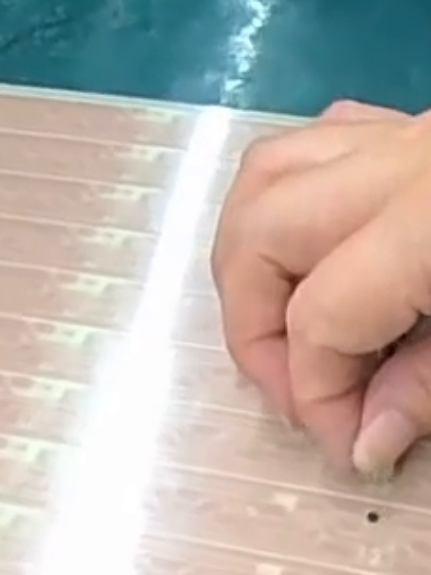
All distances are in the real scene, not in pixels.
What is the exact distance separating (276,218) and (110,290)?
7.9 centimetres

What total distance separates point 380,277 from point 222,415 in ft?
0.248

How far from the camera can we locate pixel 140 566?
254 mm

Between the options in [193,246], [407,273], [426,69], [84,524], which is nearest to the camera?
[407,273]

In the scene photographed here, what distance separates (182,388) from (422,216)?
0.309 feet

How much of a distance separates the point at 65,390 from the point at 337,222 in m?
0.093

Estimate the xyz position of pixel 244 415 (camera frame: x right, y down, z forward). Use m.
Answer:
(0.008, 0.032, 0.275)

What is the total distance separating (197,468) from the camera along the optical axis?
26.8 centimetres

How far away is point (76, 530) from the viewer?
0.261 m

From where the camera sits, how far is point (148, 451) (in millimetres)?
272

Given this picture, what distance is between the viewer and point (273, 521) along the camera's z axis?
0.258 meters

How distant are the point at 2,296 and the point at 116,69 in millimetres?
103

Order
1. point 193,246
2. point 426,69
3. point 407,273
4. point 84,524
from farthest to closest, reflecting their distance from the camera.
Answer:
point 426,69 → point 193,246 → point 84,524 → point 407,273

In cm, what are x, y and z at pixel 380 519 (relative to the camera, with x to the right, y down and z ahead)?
(3.9, 5.4, 25.6)

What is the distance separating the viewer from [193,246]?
1.017ft

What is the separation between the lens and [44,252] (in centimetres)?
31.4

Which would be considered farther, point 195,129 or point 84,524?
point 195,129

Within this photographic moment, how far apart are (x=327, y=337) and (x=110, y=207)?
0.115 meters

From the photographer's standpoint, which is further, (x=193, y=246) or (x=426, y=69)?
(x=426, y=69)

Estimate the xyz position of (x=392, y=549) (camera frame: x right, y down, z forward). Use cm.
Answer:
(4.1, 6.0, 25.2)

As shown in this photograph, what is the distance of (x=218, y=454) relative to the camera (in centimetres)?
26.9

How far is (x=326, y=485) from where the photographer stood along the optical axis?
0.858 ft

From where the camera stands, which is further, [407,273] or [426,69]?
[426,69]
